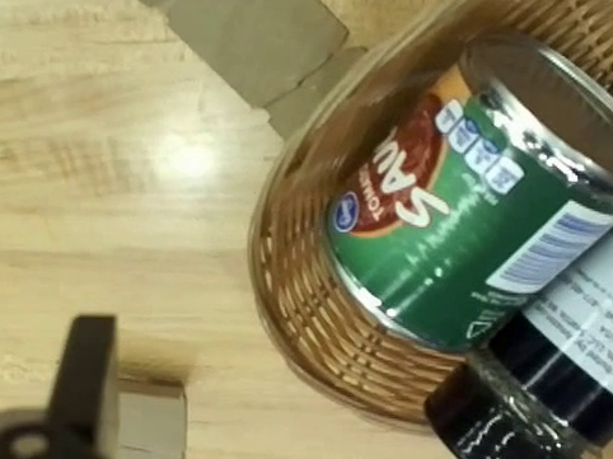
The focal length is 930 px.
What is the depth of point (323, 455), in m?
0.424
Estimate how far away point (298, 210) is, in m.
0.302
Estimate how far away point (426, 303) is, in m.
0.270
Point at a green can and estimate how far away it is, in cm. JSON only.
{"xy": [515, 163], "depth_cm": 24.2}
